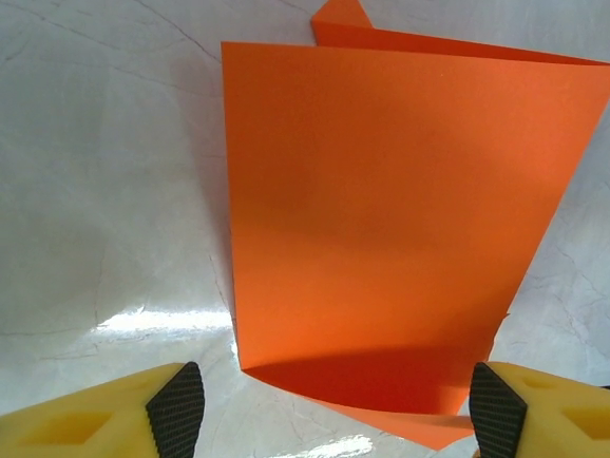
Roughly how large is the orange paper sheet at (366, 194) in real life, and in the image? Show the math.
True size: about 13.2 cm
Endpoints: (288, 390), (430, 37)
Size in pixels = sqrt((430 - 288)^2 + (390 - 37)^2) = 380 px
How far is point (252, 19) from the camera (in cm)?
10.9
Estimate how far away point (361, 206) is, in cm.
12.3
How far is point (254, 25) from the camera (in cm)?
11.0
